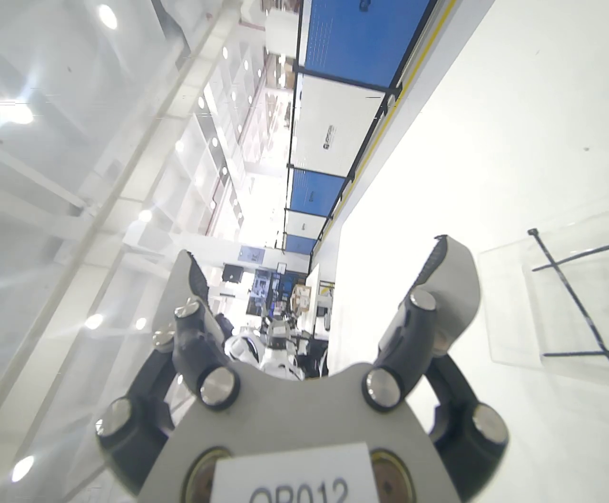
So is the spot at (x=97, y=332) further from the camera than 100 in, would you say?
yes
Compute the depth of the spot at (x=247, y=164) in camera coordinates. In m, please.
5.972 m
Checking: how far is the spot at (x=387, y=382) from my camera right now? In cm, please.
5.9 cm
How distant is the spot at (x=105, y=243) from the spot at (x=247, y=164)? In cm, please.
366.5 cm
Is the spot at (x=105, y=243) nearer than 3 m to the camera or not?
no
